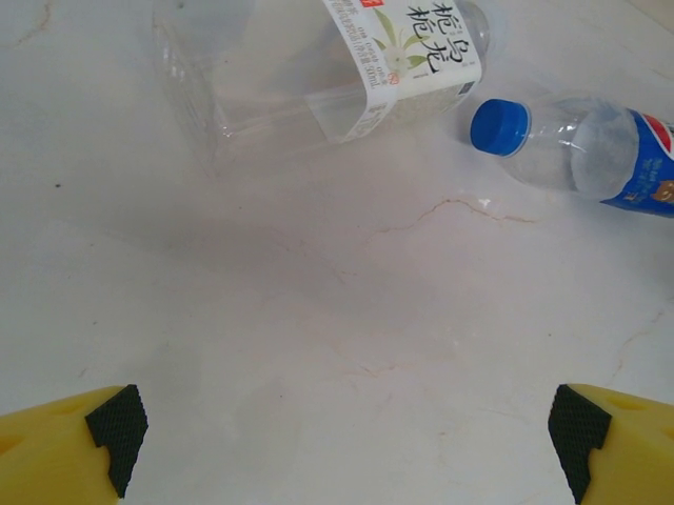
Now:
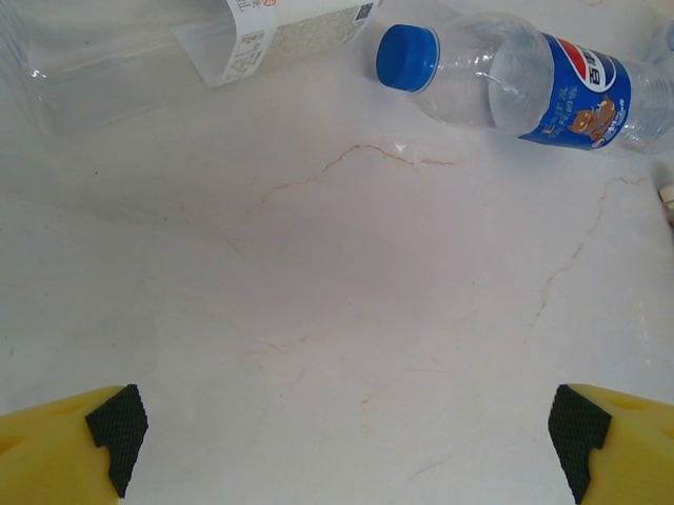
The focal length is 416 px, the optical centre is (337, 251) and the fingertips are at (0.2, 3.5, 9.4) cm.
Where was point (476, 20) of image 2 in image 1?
[565, 97]
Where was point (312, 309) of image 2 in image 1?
[401, 341]
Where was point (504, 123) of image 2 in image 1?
[587, 188]
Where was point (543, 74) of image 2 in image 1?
[628, 146]
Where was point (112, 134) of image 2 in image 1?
[254, 177]
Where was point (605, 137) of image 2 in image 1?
out of view
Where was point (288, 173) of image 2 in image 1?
[388, 219]
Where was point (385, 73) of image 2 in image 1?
[479, 139]
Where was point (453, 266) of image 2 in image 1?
[530, 317]
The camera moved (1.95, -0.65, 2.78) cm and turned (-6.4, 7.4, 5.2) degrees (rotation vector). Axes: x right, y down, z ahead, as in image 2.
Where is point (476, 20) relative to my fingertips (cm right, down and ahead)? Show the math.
In image 1: (565, 97)
Lens distortion: small, but the point shifts too little to triangulate reliably
Depth ≈ 21.7 cm
Right of the camera ≈ 7.4 cm
Down from the camera ≈ -12.2 cm
Offset = (right, down, depth) - fingertips = (7.4, -12.2, 21.7) - (0.2, 3.5, 9.4) = (7.2, -15.7, 12.3) cm
Between the fingers? no
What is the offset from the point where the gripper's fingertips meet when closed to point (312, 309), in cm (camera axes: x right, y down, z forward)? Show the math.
In image 1: (401, 341)
Lens distortion: small
With the camera's turn undone = (401, 341) rotated by (6.4, -7.4, -5.2) degrees = (352, 289)
Shift in x = 352 - 312 = 40 px
Pixels from centre = 352 - 337 = 15 px
Depth = (focal length × move right - pixels from centre × move ahead) / shift = (416 × 1.95 - 15 × 2.78) / 40 = (811.2 - 41.7) / 40 = 769.5 / 40 = 19.2 cm
Right of the camera = (x - centre x) × depth / focal length = (312 - 337) × 19.2 / 416 = -1.2 cm
Down from the camera = (y - centre y) × depth / focal length = (309 - 251) × 19.2 / 416 = 2.7 cm
Offset = (right, down, depth) - fingertips = (-1.2, 2.7, 19.2) - (0.2, 3.5, 9.4) = (-1.4, -0.8, 9.8) cm
Between the fingers? no
